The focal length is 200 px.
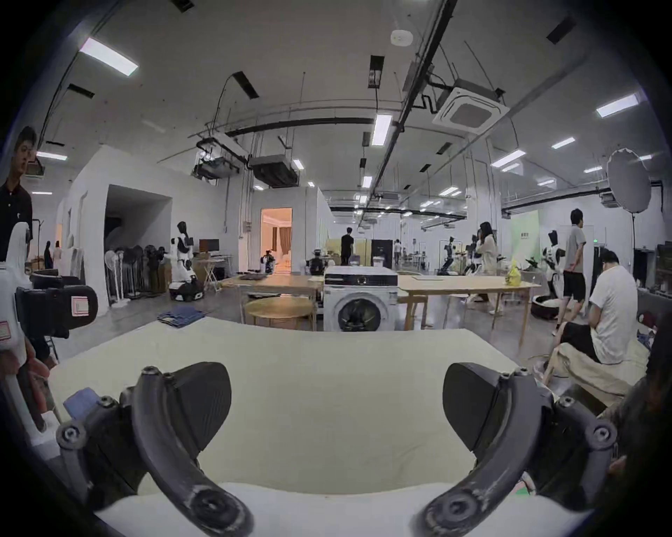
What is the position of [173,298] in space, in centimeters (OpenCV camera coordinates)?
(-316.4, 58.6, 301.3)

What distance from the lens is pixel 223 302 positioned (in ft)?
11.00

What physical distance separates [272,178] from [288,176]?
1.597 ft

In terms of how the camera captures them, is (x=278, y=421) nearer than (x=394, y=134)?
Yes

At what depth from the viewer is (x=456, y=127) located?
2451 mm

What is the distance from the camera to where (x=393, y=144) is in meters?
4.03

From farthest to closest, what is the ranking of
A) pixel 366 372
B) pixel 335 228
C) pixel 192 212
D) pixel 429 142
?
pixel 335 228 > pixel 429 142 > pixel 192 212 > pixel 366 372

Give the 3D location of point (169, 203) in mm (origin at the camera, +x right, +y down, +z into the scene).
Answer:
(-4144, -1618, 3626)

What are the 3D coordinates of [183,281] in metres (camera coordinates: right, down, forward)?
(-3.027, 0.256, 3.187)

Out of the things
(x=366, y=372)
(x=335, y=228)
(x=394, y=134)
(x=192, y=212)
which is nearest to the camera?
(x=366, y=372)

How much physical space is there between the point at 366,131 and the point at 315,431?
7.58 meters

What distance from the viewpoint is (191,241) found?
128.28 inches

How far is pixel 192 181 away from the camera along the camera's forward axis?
422.6cm

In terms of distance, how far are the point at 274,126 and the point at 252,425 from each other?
466.3 cm

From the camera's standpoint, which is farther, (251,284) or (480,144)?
(480,144)

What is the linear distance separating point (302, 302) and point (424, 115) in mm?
6204

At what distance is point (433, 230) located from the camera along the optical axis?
7.34 metres

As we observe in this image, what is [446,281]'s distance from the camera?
70.54 inches

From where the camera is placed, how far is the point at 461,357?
2.386 ft

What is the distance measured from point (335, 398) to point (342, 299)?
39.24 inches

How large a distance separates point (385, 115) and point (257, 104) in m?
3.88

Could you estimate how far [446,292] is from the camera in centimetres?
144.2
